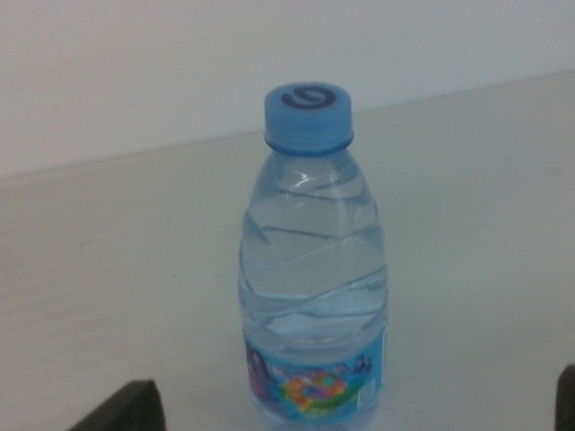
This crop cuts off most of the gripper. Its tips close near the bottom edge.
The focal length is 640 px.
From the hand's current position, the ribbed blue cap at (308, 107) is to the left.
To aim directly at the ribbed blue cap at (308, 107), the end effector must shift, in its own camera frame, up.
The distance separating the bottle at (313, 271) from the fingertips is 13.2 cm.
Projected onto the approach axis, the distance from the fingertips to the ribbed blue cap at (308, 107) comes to 13.0 cm.
